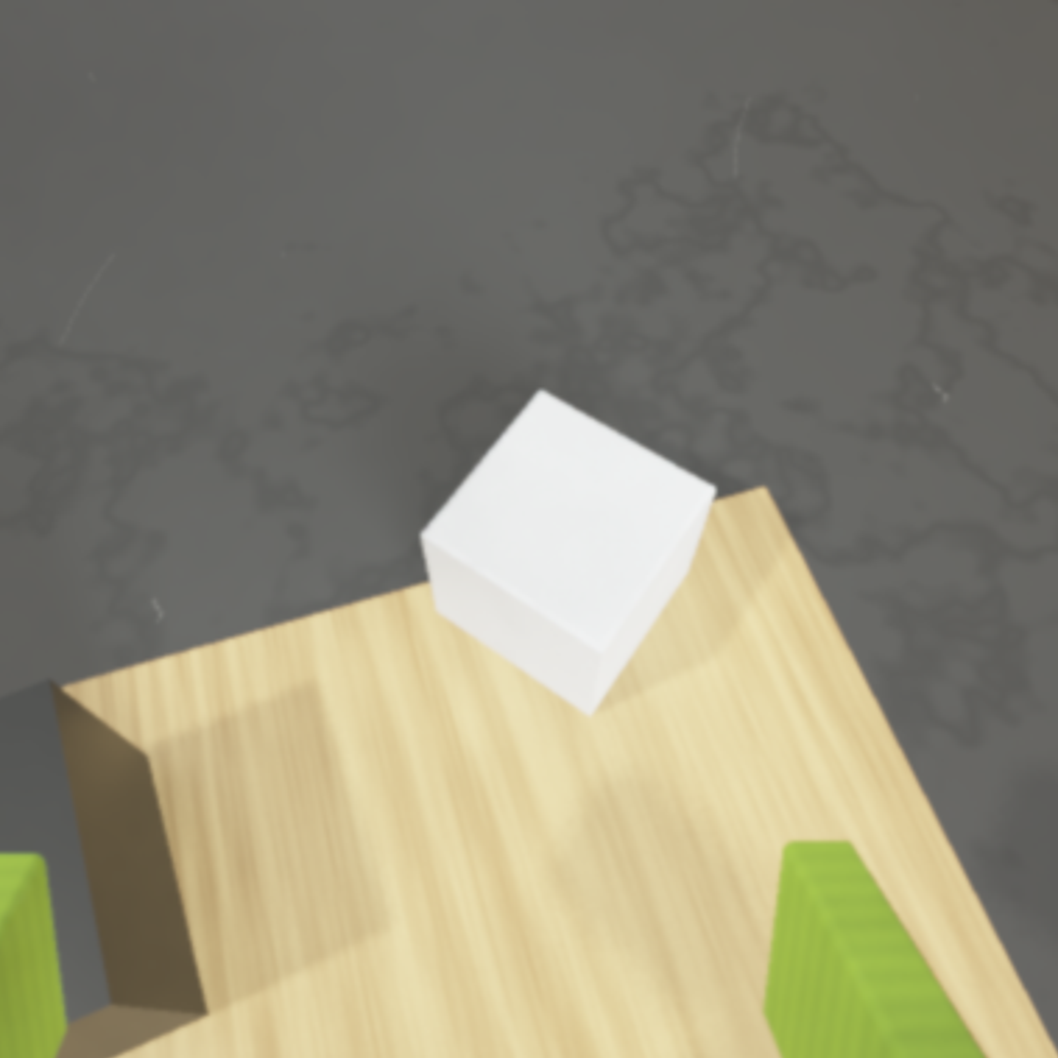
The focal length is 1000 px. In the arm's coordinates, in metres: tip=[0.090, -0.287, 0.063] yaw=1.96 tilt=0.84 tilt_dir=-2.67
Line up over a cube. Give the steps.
Cube: pixel (565, 548)
Spot straight below the gripper: (464, 984)
Gap right in the image ≈ 0.020 m
Gap up in the image ≈ 0.063 m
Image right, in the arm's axes = (cos(yaw), sin(yaw)) = (cos(1.96), sin(1.96)) = (-0.379, 0.925)
Image up, in the arm's axes = (-sin(yaw), cos(yaw)) = (-0.925, -0.379)
Move = gap right * image right + gap up * image up = 0.020 * (-0.379, 0.925) + 0.063 * (-0.925, -0.379) = (-0.066, -0.005) m
Goal = tip + move = (0.090, -0.287) + (-0.066, -0.005) = (0.024, -0.292) m
Distance to move = sqrt((-0.066)^2 + (-0.005)^2) = 0.066 m
Lined up to begin with (within 0.02 m)? 0.066 >= 0.02, so no
